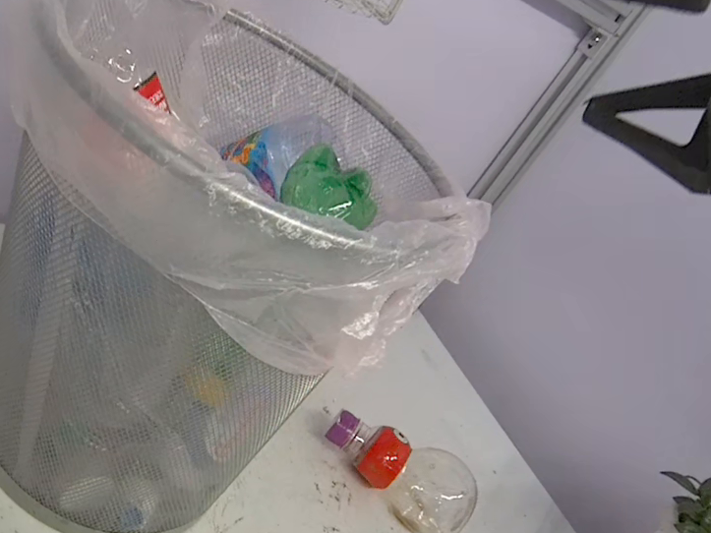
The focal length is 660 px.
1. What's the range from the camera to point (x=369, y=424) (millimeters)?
718 millimeters
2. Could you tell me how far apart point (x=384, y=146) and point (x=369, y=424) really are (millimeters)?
327 millimeters
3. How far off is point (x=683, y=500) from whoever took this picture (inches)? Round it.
24 inches
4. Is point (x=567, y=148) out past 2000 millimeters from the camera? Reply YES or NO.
NO
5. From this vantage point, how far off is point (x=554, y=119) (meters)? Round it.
0.96 meters
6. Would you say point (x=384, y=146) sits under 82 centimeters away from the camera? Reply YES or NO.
YES
